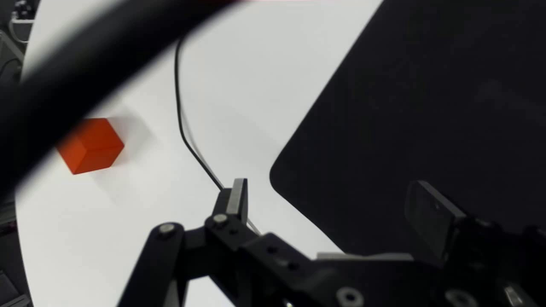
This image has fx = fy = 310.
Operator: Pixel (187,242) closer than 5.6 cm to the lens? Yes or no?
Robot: No.
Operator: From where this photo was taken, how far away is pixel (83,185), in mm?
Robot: 488 mm.
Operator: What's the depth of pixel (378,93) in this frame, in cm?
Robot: 25.0 cm.
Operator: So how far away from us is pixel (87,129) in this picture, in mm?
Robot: 403 mm.
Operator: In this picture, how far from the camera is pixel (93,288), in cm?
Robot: 53.6 cm.
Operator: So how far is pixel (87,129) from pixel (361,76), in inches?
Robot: 13.7 in.
